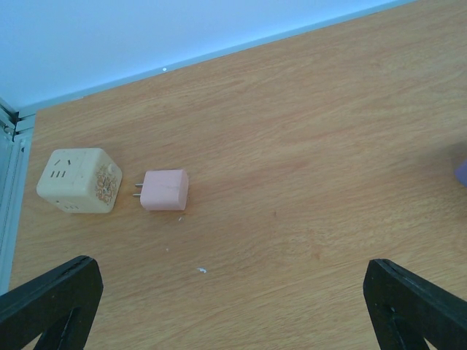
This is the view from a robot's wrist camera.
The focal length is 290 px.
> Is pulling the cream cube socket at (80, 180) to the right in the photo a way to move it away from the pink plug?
No
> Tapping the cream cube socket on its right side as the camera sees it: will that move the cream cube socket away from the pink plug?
Yes
